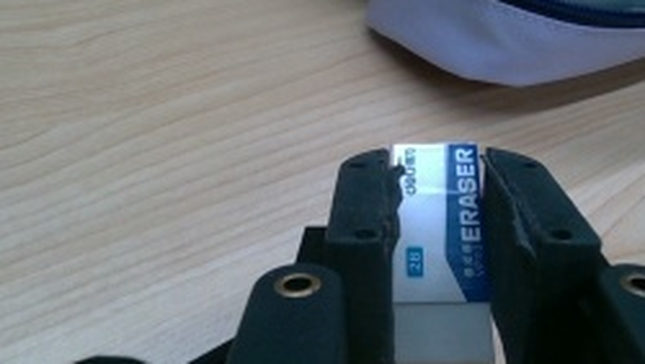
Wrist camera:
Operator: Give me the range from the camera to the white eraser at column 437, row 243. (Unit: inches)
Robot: 3.9 inches
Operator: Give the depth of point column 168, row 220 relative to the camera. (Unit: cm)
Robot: 18.0 centimetres
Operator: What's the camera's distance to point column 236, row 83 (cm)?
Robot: 22.6 centimetres
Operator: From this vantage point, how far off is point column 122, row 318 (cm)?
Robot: 15.7 centimetres
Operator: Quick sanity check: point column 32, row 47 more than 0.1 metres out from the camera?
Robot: Yep
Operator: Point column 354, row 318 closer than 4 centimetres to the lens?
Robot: Nope
